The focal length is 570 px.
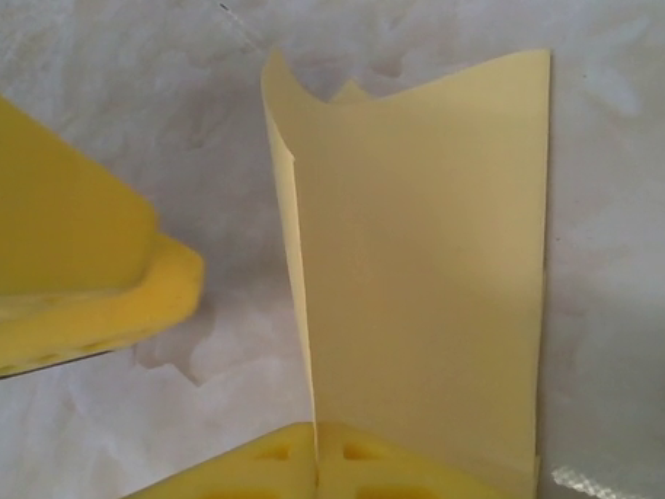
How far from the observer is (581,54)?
141mm

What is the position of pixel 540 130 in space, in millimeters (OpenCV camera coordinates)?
(50, -29, 137)

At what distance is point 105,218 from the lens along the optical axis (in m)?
0.078

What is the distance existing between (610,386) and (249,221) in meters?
0.117

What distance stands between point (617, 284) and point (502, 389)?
0.103ft

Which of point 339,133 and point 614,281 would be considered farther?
point 339,133

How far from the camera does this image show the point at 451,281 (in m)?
0.135

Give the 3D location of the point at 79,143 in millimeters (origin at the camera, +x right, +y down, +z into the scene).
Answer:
(-129, -54, 286)

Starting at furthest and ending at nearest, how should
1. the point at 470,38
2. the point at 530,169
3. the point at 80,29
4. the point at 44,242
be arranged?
the point at 80,29
the point at 470,38
the point at 530,169
the point at 44,242

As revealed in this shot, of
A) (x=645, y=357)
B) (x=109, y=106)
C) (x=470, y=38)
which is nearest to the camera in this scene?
(x=645, y=357)

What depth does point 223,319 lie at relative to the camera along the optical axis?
0.176 m

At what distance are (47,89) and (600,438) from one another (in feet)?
1.156

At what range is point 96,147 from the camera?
27.1 cm

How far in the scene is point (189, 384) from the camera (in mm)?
173

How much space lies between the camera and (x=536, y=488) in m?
0.110

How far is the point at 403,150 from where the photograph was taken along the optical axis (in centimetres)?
15.6

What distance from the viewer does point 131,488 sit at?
17.0 cm

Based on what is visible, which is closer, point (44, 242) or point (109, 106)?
point (44, 242)

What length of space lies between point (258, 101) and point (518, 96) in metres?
0.101

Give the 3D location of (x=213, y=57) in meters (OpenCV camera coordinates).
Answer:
(-0.051, -0.082, 0.242)

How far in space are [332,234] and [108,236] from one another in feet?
0.275

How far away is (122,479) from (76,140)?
0.185 m
